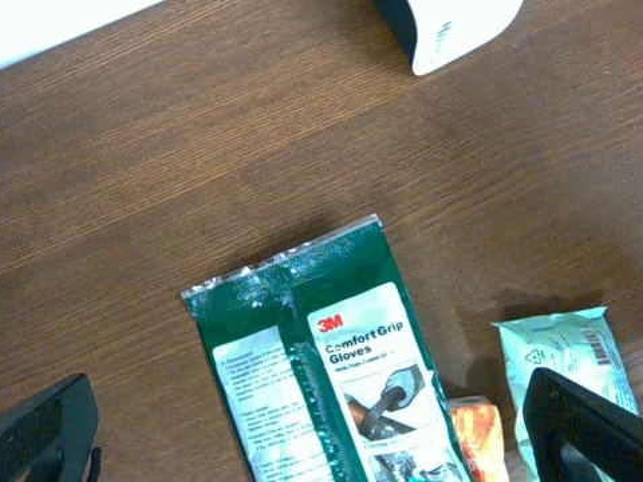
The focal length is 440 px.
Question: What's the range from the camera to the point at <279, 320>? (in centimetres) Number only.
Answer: 28.0

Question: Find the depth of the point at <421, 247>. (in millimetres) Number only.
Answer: 311

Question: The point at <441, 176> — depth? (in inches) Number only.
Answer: 12.5

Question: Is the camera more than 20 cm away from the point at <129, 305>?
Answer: yep

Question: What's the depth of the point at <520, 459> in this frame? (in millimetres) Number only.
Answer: 292

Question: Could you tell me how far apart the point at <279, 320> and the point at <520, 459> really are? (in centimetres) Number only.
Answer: 18.8

